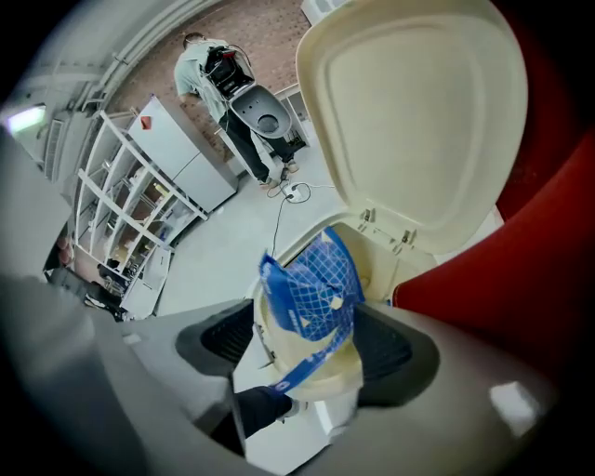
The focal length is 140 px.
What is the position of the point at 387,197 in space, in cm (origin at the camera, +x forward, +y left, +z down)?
(15.1, -10.6, -4.4)

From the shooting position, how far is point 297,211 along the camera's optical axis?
0.945 metres

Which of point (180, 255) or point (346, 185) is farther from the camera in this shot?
point (180, 255)

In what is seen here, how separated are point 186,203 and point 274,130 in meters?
1.425

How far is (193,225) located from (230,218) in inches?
41.84

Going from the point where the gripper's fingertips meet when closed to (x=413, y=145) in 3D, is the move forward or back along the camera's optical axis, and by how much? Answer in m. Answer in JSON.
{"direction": "back", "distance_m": 0.025}

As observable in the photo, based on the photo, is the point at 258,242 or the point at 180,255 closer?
the point at 258,242

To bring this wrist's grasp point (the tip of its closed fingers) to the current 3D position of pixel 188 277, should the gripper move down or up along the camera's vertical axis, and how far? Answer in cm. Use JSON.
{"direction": "down", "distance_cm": 38.2}

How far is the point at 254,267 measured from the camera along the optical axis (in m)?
0.829

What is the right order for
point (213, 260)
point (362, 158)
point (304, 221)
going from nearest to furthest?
1. point (362, 158)
2. point (304, 221)
3. point (213, 260)

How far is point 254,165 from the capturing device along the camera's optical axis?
44.50 inches

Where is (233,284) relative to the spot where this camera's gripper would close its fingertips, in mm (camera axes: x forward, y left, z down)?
(720, 420, 277)

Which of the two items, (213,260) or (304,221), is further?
(213,260)

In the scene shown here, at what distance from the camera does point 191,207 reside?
60.30 inches

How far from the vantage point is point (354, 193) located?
0.195 meters

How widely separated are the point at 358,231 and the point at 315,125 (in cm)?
16.3

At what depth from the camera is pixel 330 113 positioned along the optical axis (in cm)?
12.4

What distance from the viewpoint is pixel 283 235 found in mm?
873

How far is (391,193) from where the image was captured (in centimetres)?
14.1

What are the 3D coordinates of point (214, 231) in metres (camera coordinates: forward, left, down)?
(1.391, 0.935, -0.021)

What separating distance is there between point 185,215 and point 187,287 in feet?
3.288

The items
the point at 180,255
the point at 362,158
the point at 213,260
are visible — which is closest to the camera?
the point at 362,158

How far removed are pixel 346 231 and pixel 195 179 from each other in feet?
6.116

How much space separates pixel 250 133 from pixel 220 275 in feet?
3.892

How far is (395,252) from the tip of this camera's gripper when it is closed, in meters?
0.154

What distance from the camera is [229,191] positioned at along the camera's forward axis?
5.397ft

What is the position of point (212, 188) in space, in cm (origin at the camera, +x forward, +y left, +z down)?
(153.1, 108.7, -56.8)
